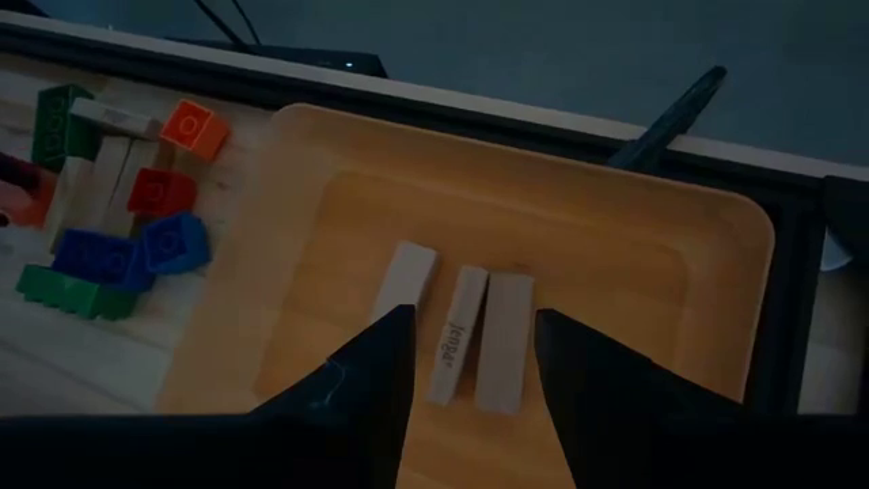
### 36 cm forward along the gripper axis — would that still leave it short of the yellow-orange block at (194, 129)? Return a boolean.
false

### Moving forward 20 cm along where it's aimed, does the hand stay short of the tan wooden block at (498, 371)? Return a boolean.
false

### Estimate the distance between the camera and the orange tray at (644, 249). [centimetres] Round it.
26 cm

